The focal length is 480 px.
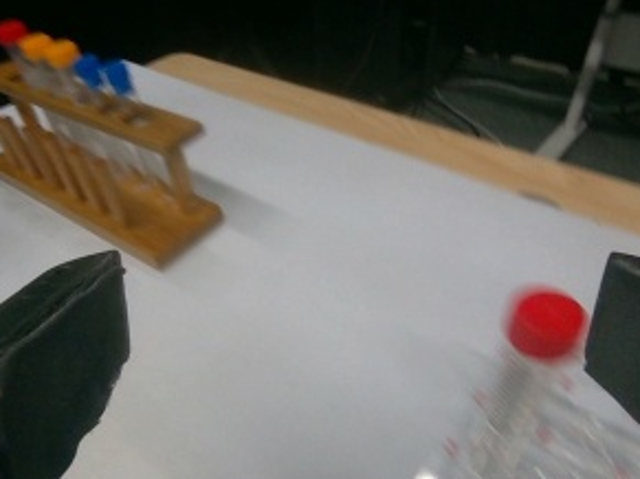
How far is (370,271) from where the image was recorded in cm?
32.9

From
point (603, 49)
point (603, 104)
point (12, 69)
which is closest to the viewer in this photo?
point (12, 69)

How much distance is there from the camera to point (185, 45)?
145.0 cm

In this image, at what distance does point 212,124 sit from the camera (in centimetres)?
49.6

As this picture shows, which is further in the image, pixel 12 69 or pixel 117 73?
pixel 12 69

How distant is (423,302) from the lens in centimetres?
30.6

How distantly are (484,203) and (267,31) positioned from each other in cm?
136.2

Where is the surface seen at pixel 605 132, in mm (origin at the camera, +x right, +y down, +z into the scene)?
(963, -360, 1632)

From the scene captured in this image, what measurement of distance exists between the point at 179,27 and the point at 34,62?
3.877 ft

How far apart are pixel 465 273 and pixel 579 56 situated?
1.98 meters

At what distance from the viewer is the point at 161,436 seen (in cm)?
24.5

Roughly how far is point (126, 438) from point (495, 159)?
15.34 inches

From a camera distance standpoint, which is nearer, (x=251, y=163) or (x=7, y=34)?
(x=7, y=34)

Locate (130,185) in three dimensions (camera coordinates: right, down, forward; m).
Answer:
(-0.156, -0.044, 0.389)

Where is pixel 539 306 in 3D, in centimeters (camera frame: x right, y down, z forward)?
(6.3, 1.9, 13.9)

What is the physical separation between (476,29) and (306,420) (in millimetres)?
2155

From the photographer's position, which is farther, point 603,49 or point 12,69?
point 603,49

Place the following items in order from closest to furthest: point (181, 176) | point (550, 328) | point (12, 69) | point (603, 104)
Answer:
1. point (550, 328)
2. point (181, 176)
3. point (12, 69)
4. point (603, 104)

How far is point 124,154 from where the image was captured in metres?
0.37

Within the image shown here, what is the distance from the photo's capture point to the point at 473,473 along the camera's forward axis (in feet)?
0.74

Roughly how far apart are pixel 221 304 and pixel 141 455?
0.10 m

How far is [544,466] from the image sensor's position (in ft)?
0.73

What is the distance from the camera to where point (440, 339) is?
0.934ft
